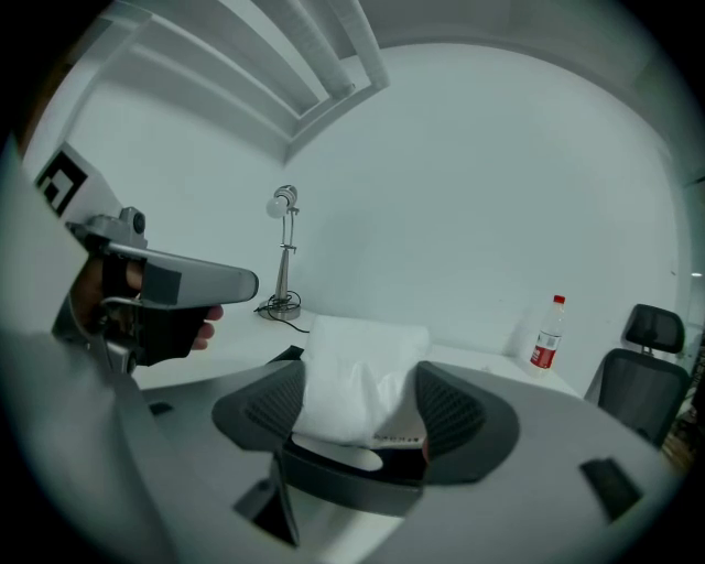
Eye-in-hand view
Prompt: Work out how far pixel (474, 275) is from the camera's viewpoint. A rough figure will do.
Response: About 45 cm

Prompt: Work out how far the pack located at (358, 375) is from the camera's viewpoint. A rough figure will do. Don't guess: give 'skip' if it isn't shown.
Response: About 9 cm

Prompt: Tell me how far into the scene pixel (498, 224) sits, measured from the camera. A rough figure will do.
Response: About 41 cm

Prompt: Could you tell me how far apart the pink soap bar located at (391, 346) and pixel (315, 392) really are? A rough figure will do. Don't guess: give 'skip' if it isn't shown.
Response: skip

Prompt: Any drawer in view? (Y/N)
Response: N

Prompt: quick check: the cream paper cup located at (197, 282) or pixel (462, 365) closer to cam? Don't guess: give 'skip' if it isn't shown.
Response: skip

